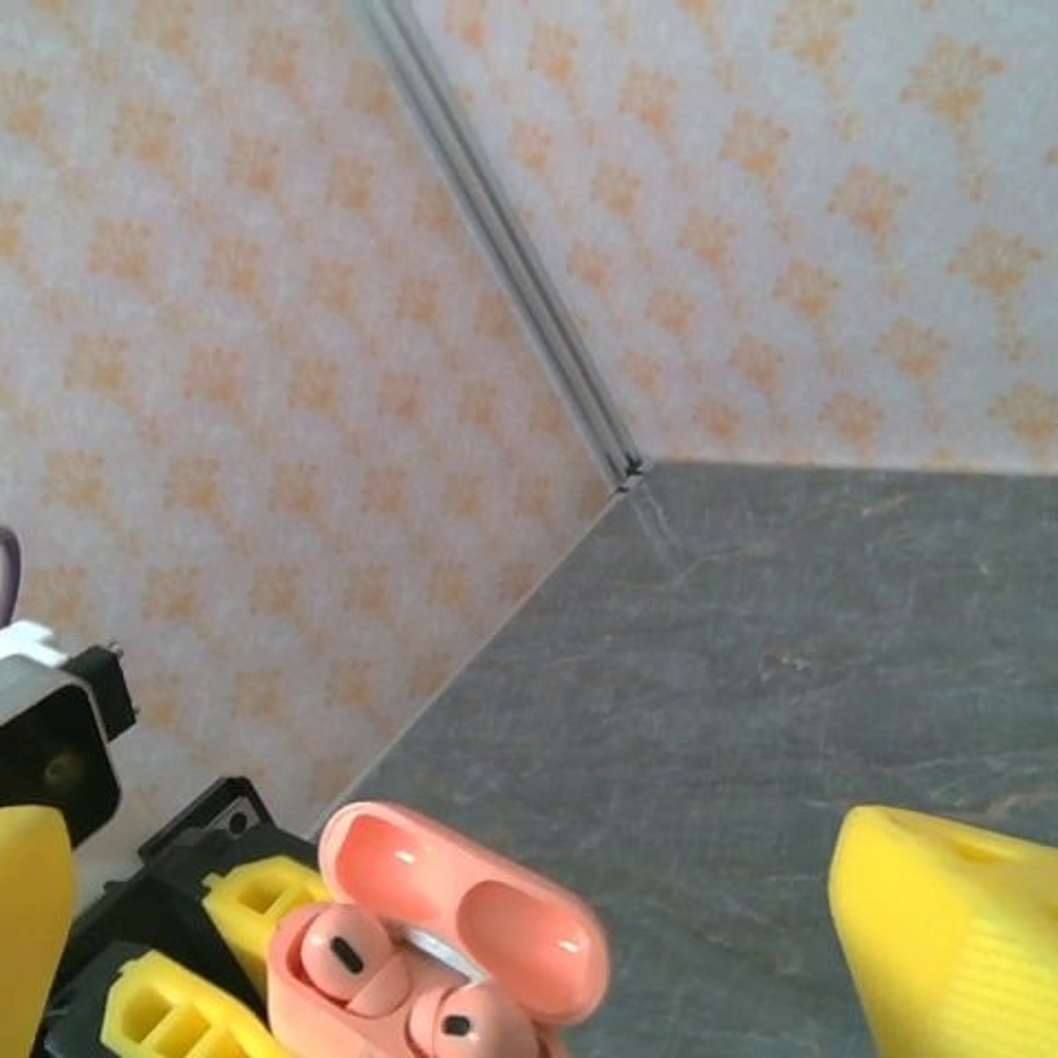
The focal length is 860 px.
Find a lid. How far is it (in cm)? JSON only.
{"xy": [389, 860], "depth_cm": 16.6}
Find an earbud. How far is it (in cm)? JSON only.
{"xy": [452, 1023], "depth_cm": 14.4}
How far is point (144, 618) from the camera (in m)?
0.726
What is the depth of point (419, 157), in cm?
84.0
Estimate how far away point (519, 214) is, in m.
0.871
